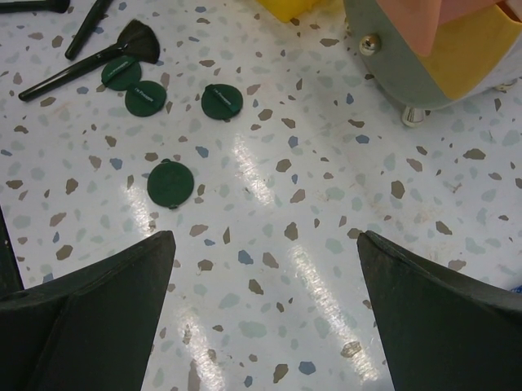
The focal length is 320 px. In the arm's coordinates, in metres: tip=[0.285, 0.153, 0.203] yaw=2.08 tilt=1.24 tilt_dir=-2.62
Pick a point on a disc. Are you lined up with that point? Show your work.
Disc: at (171, 183)
Going straight down, the gripper lands at: (272, 283)
Error right in the image: about -0.113 m
Error up in the image: about 0.109 m
Image right, in the arm's axes = (cos(yaw), sin(yaw)) = (cos(2.08), sin(2.08)) = (-0.487, 0.873)
Image up, in the arm's axes = (-sin(yaw), cos(yaw)) = (-0.873, -0.487)
Move = error right * image right + error up * image up = -0.113 * (-0.487, 0.873) + 0.109 * (-0.873, -0.487) = (-0.040, -0.152) m
Target = tip + move = (0.285, 0.153) + (-0.040, -0.152) = (0.245, 0.001) m
Length of the move = sqrt((-0.040)^2 + (-0.152)^2) = 0.157 m
Lined up (within 0.02 m)? 0.157 >= 0.02, so no
